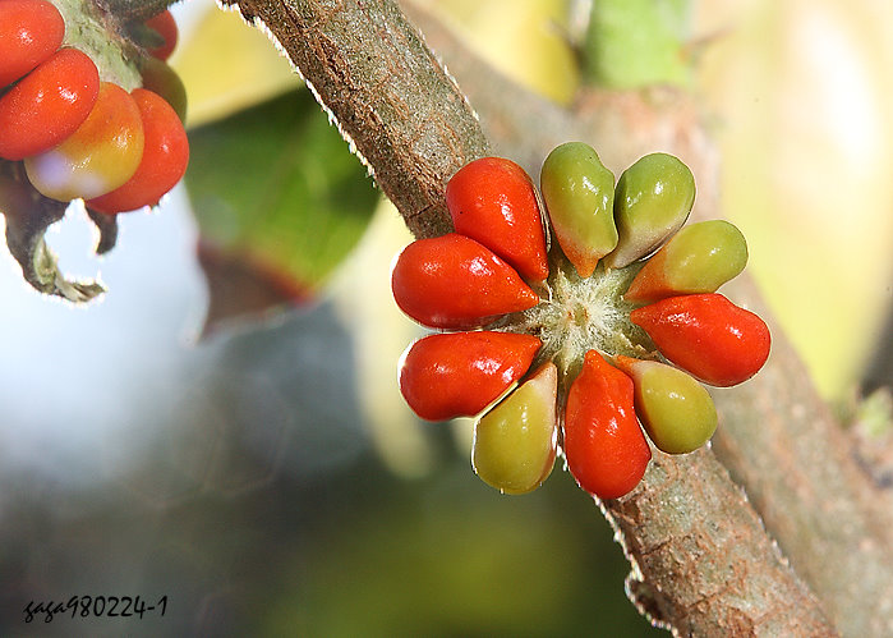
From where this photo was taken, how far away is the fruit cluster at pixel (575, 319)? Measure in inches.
6.1 inches
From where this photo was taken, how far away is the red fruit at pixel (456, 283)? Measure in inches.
5.7 inches
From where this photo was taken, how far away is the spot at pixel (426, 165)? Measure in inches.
6.2 inches
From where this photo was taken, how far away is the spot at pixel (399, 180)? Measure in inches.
6.3 inches
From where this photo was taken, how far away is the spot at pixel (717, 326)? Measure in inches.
5.8 inches
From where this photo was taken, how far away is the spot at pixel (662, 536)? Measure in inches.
6.4 inches
